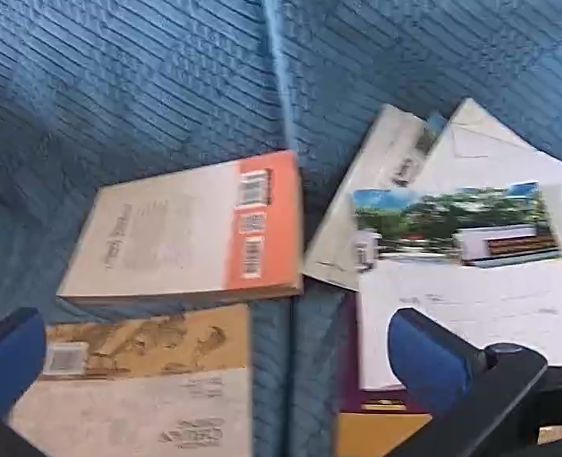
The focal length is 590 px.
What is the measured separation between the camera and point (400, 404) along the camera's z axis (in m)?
0.379

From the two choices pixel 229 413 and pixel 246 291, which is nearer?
pixel 229 413

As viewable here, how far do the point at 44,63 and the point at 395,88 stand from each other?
1.105ft

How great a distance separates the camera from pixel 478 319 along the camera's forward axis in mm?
410

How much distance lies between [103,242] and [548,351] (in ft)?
1.305

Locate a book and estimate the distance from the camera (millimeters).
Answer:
(152, 390), 416 millimeters

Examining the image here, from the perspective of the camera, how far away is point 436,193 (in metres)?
0.506

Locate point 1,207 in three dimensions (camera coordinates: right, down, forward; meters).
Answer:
(-0.313, -0.021, 0.611)

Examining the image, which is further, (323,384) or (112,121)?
(112,121)

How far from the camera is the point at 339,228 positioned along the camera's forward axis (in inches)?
19.72

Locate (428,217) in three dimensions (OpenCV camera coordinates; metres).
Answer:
(0.124, -0.008, 0.487)

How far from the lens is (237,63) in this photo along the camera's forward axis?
0.505 metres

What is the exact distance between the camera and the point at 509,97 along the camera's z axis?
0.513 m

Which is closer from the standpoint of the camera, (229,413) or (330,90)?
(229,413)

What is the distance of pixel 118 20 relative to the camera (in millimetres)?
495

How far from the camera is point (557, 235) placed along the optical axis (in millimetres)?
455

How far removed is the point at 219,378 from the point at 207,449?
0.059 metres

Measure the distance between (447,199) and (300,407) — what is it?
0.220 metres

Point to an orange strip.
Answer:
(279,227)
